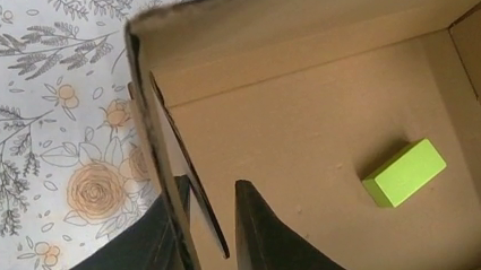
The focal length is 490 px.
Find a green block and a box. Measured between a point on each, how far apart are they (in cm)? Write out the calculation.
Green block: pixel (415, 165), depth: about 34.5 cm
Box: pixel (371, 52), depth: about 37.1 cm
Offset in the image plane: about 8.8 cm
Depth offset = 37.1 - 34.5 = 2.6 cm
Total distance = sqrt(offset in the image plane^2 + depth offset^2) = sqrt(8.8^2 + 2.6^2) = 9.2 cm
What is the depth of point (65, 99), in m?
0.337
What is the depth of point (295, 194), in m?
0.353
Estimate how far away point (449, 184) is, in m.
0.373
